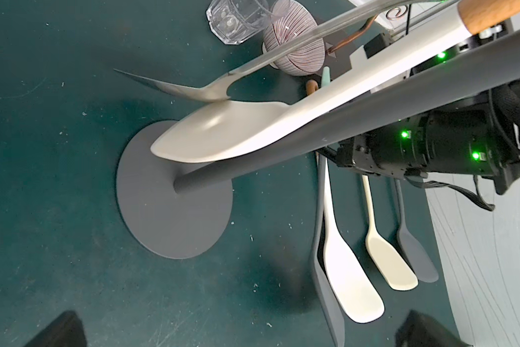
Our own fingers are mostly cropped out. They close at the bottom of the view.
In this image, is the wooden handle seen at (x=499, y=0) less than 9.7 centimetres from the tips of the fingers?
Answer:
no
